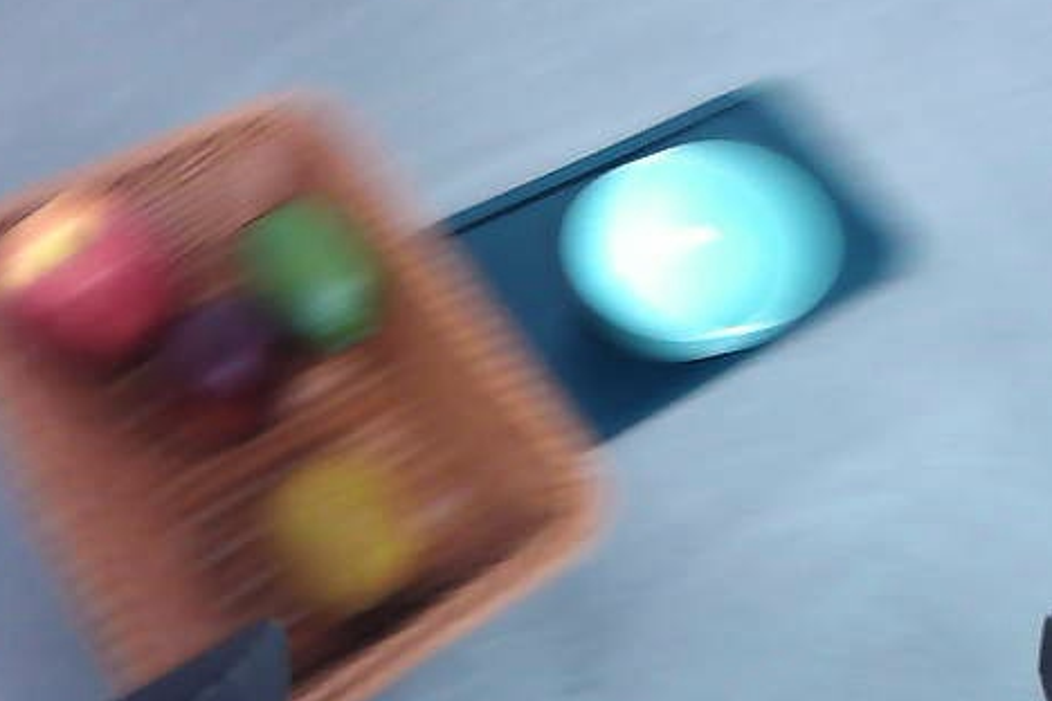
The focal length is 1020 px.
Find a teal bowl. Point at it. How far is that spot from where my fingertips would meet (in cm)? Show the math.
Where the fingertips would meet: at (677, 643), depth: about 12.3 cm
Teal bowl: at (704, 246), depth: about 57.2 cm
Ahead = object depth - fingertip depth = 57.2 - 12.3 = 44.9 cm
Right of the fingertips: about 1.9 cm
Down from the fingertips: about -11.6 cm
Straight-line distance = sqrt(ahead^2 + right^2 + down^2) = sqrt(44.9^2 + 1.9^2 + (-11.6)^2) = 46.4 cm
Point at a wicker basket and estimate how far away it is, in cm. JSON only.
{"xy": [149, 520], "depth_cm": 45.8}
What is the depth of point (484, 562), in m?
0.48
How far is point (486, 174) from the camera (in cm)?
60.6
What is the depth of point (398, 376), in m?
0.52
